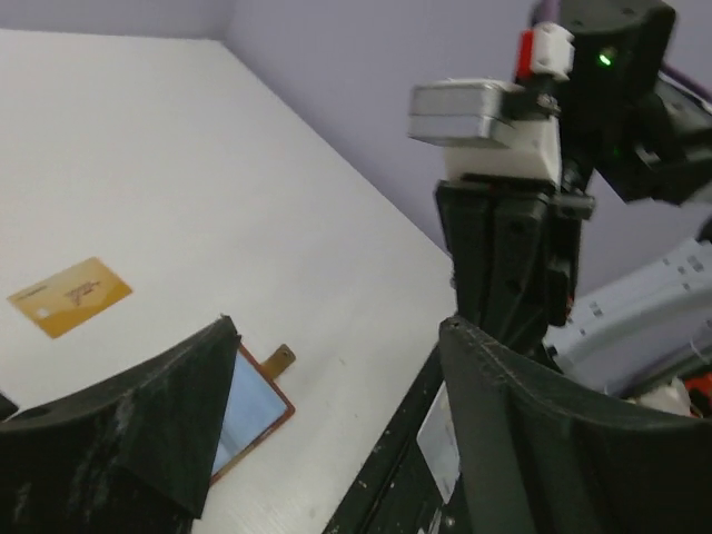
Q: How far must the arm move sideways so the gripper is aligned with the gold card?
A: 256 mm left
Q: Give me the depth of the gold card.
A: 382 mm
